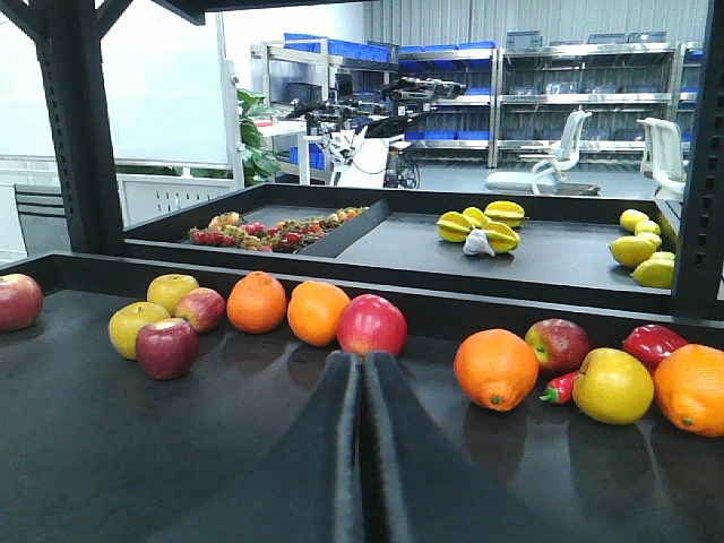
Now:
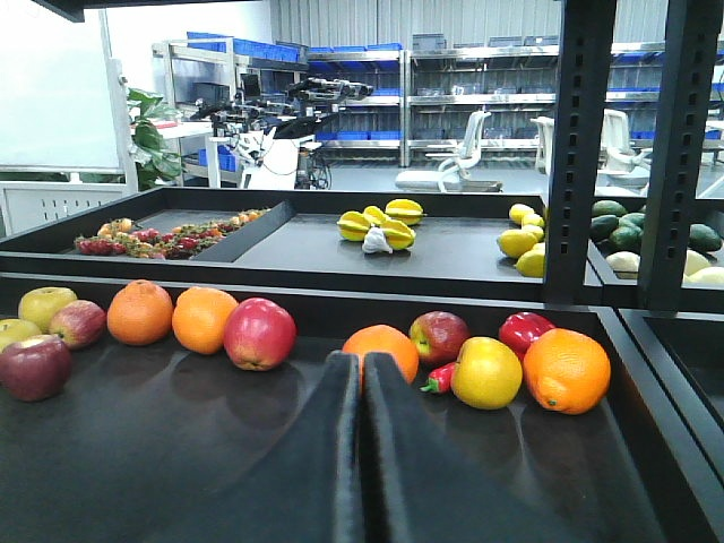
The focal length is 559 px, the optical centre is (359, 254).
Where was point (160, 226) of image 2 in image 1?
[264, 221]
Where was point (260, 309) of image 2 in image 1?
[374, 305]
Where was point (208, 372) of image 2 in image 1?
[321, 364]
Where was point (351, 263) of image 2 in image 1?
[452, 263]
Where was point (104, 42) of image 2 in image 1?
[219, 44]
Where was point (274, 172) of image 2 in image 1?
[363, 171]
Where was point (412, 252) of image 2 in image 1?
[515, 256]
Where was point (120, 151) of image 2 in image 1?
[229, 148]
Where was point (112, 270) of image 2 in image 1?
[225, 261]
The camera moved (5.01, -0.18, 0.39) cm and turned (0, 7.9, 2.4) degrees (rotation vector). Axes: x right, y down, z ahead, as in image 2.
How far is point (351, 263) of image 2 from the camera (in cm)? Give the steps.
In image 1: (452, 263)
Lens distortion: small
With the camera's turn undone = (452, 263) rotated by (0, -7.9, -2.4) degrees = (374, 261)
Shift in x = 374 - 351 = 23 px
Pixels from centre = 374 - 359 = 15 px
Depth = (focal length * move right - pixels from centre * move ahead) / shift = (559 * 5.01 - 15 * 0.39) / 23 = (2800.59 - 5.85) / 23 = 2794.74 / 23 = 121.5 cm
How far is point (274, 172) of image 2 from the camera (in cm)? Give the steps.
In image 1: (363, 171)
Lens distortion: small
With the camera's turn undone = (363, 171) rotated by (0, -7.9, -2.4) degrees = (282, 172)
Shift in x = 282 - 274 = 8 px, too small to triangulate
Estimated depth ~ 353.4 cm
